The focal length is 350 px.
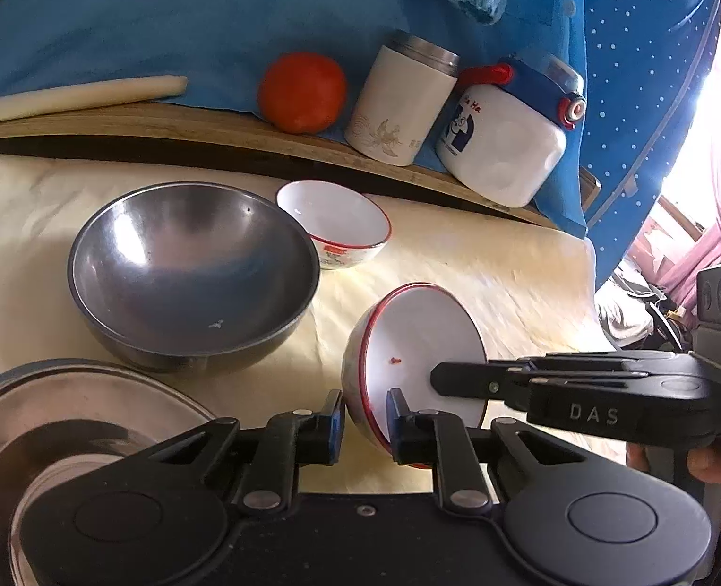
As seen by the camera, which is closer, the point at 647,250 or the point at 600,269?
the point at 600,269

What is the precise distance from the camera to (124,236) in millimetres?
153

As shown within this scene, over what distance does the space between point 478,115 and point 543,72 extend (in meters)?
0.077

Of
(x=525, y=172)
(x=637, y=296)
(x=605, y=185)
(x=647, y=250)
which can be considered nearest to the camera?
(x=525, y=172)

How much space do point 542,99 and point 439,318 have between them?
221 mm

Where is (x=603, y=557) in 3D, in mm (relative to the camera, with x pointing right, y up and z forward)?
(39, -42, 34)

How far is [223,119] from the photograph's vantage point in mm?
238

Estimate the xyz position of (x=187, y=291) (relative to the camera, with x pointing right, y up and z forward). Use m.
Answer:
(-0.090, 0.002, 0.168)

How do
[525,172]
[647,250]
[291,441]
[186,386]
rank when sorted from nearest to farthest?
[291,441], [186,386], [525,172], [647,250]

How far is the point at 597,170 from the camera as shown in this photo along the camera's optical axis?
0.417 metres

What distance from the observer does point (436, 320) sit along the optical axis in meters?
0.176

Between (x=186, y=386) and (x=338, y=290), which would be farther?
(x=338, y=290)

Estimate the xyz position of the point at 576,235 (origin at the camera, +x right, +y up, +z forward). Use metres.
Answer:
(0.249, 0.070, 0.351)

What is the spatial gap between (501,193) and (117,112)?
0.335 m

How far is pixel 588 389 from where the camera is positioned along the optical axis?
0.336 feet

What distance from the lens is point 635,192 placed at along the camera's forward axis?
0.405 metres

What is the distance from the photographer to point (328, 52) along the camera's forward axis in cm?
24.1

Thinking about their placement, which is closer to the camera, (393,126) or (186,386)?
(186,386)

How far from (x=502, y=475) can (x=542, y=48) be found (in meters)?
0.346

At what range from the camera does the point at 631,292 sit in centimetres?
139.9

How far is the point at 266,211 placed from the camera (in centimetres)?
19.8

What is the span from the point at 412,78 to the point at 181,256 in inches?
7.85

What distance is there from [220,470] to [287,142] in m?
0.236
